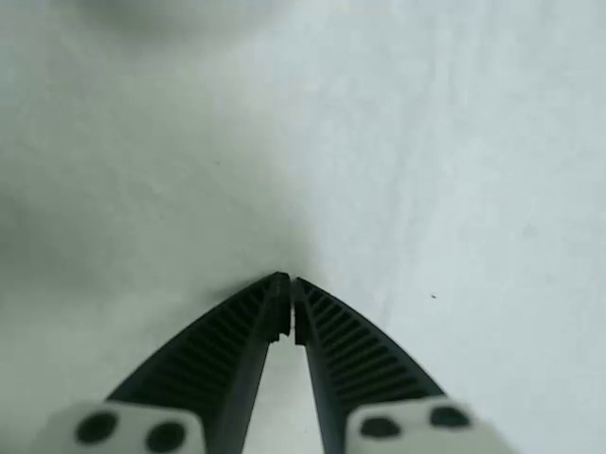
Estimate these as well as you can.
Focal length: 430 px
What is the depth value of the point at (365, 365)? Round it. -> 0.09 m.
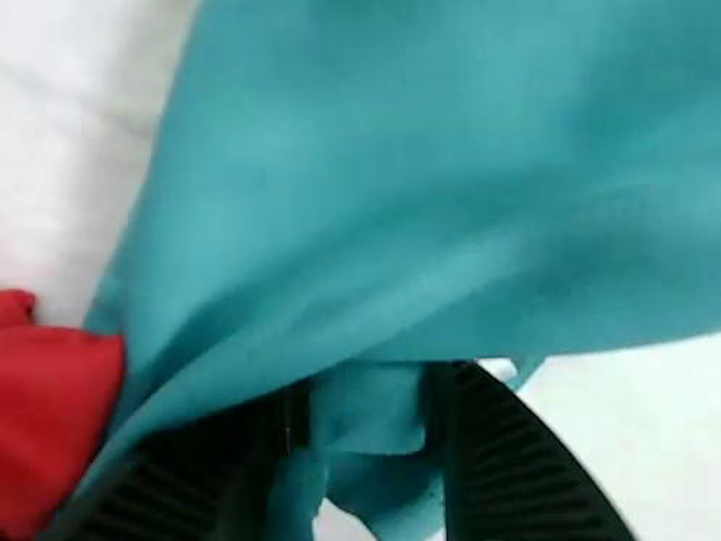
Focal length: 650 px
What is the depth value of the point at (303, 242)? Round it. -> 0.12 m.
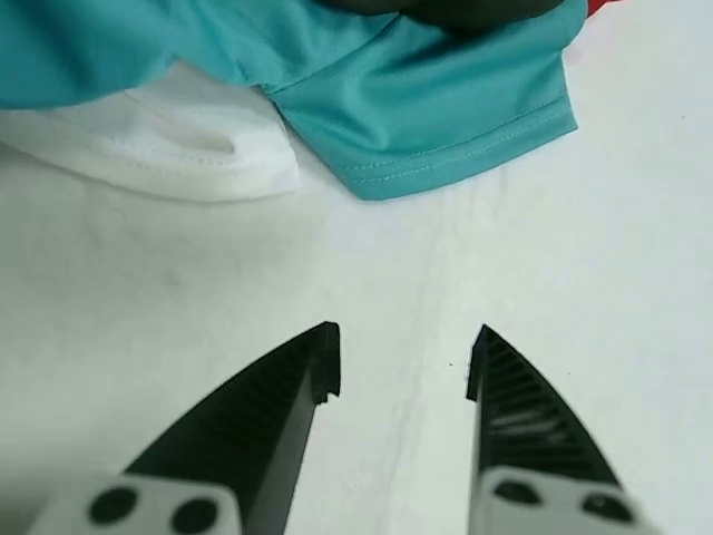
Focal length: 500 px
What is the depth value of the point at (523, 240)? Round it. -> 0.22 m.
